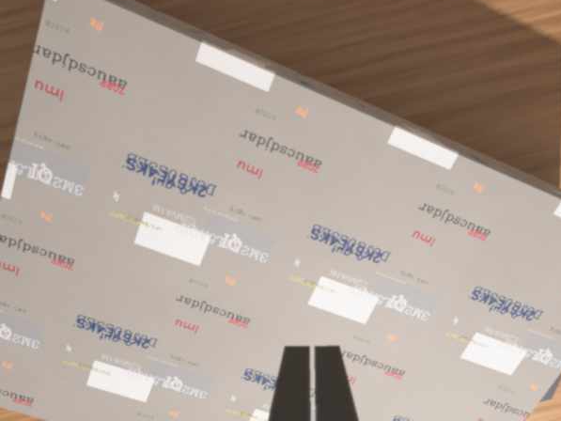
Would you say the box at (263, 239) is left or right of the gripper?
left
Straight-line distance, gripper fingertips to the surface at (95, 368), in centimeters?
13.7
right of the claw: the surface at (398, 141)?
yep
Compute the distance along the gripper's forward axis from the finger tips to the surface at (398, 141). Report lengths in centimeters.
8.2
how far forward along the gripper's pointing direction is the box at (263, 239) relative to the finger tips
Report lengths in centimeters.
8.0
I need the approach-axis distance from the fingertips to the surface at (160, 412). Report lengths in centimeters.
7.9
